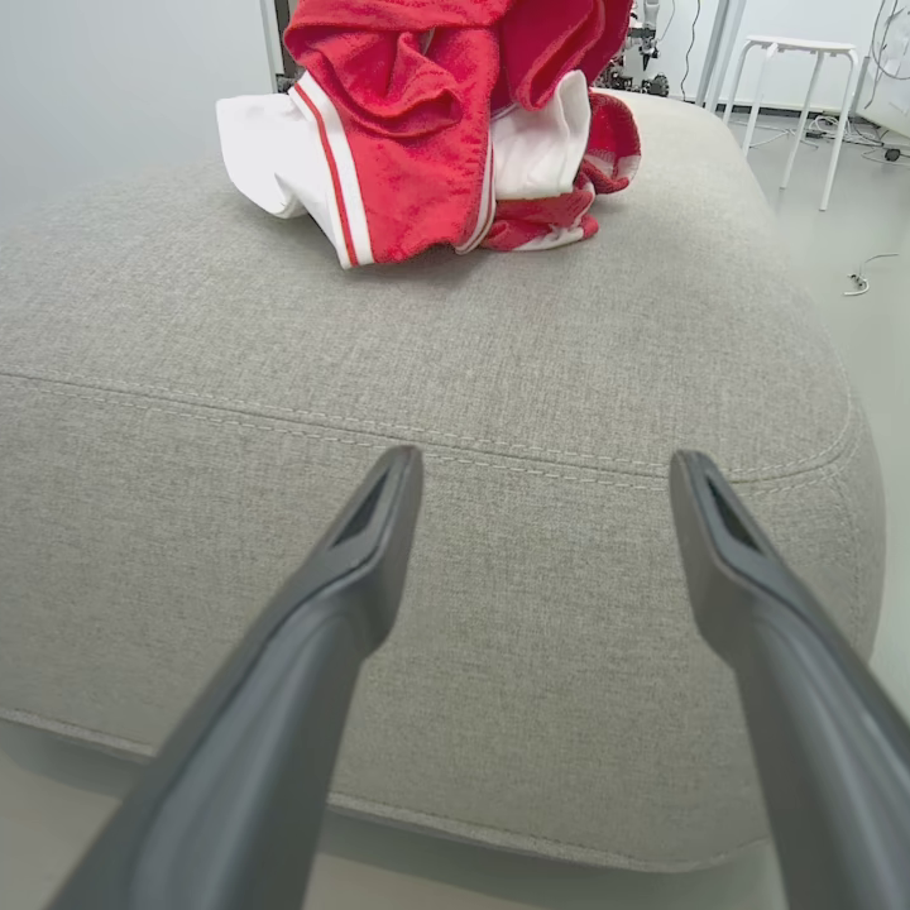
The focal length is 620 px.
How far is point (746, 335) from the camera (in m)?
0.271
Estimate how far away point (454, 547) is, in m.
0.222
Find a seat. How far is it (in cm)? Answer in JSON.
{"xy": [287, 379], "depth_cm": 24.0}
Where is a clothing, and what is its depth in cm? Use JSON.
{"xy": [440, 139], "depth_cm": 27.0}
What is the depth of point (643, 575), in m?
0.218
